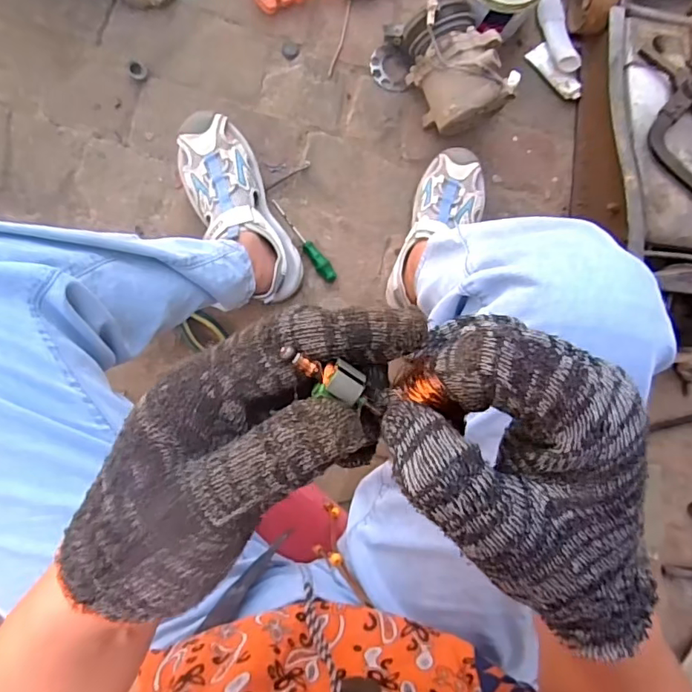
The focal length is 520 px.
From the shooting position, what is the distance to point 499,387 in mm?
162

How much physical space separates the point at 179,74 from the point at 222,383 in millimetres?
758

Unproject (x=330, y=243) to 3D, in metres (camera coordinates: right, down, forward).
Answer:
(-0.025, -0.160, 0.803)

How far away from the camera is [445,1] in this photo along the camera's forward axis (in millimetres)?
725

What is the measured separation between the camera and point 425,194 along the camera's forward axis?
2.459 feet

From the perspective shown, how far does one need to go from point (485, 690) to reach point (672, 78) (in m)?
0.890

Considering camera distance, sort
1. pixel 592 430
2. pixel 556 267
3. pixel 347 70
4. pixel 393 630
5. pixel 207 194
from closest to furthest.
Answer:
1. pixel 592 430
2. pixel 556 267
3. pixel 393 630
4. pixel 207 194
5. pixel 347 70

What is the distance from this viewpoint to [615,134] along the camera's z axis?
75.6 centimetres

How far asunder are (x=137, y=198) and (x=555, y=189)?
0.663 m

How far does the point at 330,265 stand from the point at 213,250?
22.7 cm

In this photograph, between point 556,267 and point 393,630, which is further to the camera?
point 393,630

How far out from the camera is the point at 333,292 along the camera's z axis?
804 millimetres

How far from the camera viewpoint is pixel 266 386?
180 millimetres

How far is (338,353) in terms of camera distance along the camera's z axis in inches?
6.97

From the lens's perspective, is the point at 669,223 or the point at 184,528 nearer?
the point at 184,528

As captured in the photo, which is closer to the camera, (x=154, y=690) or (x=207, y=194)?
(x=154, y=690)

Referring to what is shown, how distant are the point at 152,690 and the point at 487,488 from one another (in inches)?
11.29

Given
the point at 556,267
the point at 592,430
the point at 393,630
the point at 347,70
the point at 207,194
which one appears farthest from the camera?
the point at 347,70

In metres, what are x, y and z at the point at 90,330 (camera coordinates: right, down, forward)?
(-0.206, -0.013, 0.424)

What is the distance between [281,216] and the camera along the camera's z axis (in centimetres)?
78.1

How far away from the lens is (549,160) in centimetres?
84.2

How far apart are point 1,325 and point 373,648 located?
13.14 inches

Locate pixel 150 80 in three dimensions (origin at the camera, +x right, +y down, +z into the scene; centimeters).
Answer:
(-29.0, -39.4, 76.7)
